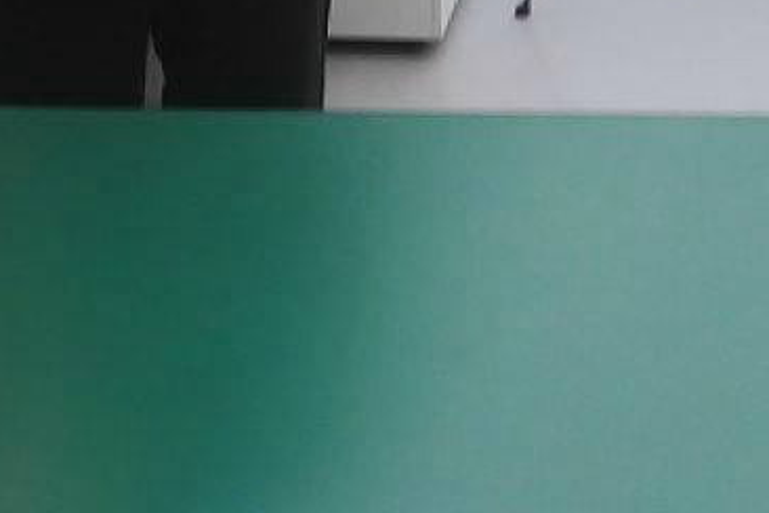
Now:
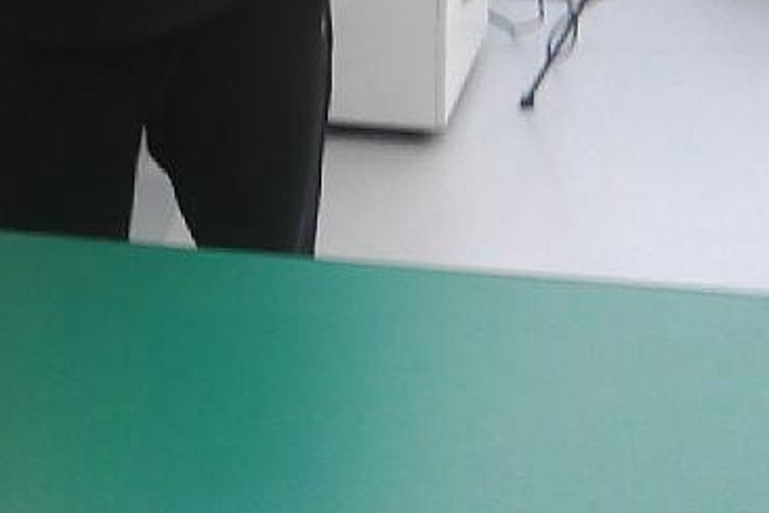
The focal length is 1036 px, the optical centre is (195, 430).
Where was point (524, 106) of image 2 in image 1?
[520, 14]
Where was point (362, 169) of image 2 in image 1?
[364, 80]
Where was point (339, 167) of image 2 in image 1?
[339, 81]
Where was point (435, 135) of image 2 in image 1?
[434, 45]
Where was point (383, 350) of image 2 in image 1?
[391, 180]
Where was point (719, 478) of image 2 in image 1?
[702, 263]
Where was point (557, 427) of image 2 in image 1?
[554, 233]
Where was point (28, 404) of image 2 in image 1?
[63, 250]
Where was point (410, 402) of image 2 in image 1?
[418, 222]
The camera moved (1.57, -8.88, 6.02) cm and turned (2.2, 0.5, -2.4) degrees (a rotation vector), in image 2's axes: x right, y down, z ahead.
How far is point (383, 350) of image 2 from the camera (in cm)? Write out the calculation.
In image 1: (391, 180)
Lens distortion: small
Corrected for the turn = (391, 180) rotated by (-2.2, -0.5, 2.4) degrees = (389, 230)
Shift in y = 230 - 350 = -120 px
Pixels from centre = 230 - 430 = -200 px
Depth = (focal length × move down - pixels from centre × move ahead) / shift = (1036 × (-8.88) - (-200) × 6.02) / (-120) = (-9199.68 - (-1204)) / (-120) = -7995.68 / (-120) = 66.6 cm
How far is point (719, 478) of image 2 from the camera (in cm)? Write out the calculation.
In image 1: (702, 263)
Lens distortion: small
Corrected for the turn = (702, 263) rotated by (-2.2, -0.5, 2.4) degrees = (694, 325)
Shift in y = 325 - 478 = -153 px
Pixels from centre = 325 - 430 = -105 px
Depth = (focal length × move down - pixels from centre × move ahead) / shift = (1036 × (-8.88) - (-105) × 6.02) / (-153) = (-9199.68 - (-632.1)) / (-153) = -8567.58 / (-153) = 56.0 cm
